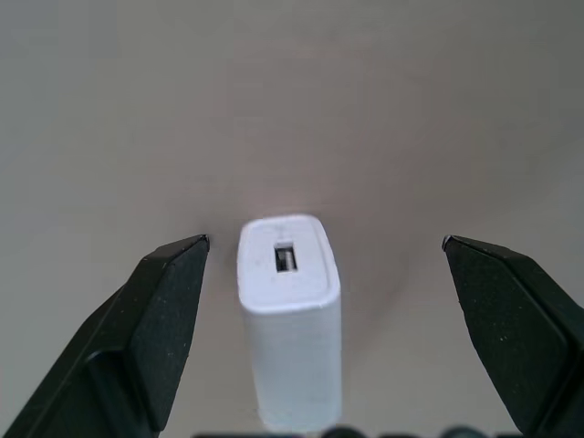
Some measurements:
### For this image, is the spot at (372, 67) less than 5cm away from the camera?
no

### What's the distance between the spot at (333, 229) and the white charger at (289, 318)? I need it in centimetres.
approximately 4.1cm

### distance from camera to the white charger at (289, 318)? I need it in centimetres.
approximately 8.4cm

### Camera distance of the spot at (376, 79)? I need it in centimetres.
approximately 9.6cm

